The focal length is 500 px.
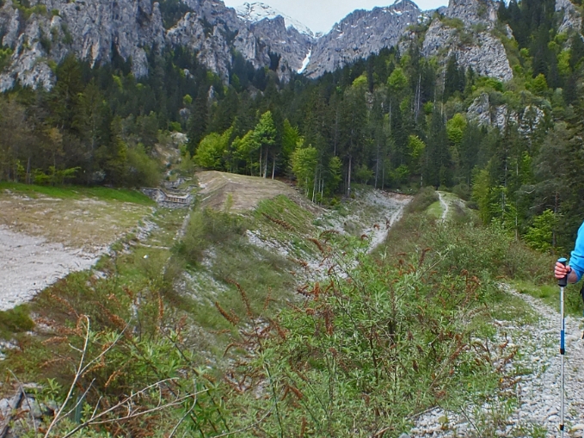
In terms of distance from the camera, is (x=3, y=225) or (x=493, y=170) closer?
(x=3, y=225)

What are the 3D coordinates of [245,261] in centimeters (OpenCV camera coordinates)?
(-183, 186, 2245)

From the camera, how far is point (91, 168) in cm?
5762

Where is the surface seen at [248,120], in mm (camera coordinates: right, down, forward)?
(-5752, -14416, 76682)

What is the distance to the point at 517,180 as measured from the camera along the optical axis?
43.6 meters

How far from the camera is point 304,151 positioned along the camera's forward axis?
198ft

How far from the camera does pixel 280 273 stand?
1271 centimetres

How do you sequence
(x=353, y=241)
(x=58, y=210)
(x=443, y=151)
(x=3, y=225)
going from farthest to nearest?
(x=443, y=151), (x=58, y=210), (x=3, y=225), (x=353, y=241)

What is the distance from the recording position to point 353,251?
18.2ft

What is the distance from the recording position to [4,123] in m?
51.0

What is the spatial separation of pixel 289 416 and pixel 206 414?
0.88m

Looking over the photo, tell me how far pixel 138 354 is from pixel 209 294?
17.0 meters

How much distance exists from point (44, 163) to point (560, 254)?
1918 inches

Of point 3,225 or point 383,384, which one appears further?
point 3,225

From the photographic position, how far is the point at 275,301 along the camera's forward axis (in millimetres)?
7508

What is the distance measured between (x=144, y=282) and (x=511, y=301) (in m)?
11.4

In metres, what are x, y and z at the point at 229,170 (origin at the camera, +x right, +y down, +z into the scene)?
(-8.16, -6.67, 73.81)

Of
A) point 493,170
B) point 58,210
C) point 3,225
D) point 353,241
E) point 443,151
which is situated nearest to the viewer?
point 353,241

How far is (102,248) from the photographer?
2807 cm

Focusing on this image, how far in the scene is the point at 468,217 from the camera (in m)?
41.4

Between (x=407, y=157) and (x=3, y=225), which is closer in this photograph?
(x=3, y=225)

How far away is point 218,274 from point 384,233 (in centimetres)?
1609

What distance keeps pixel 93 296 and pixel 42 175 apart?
155ft
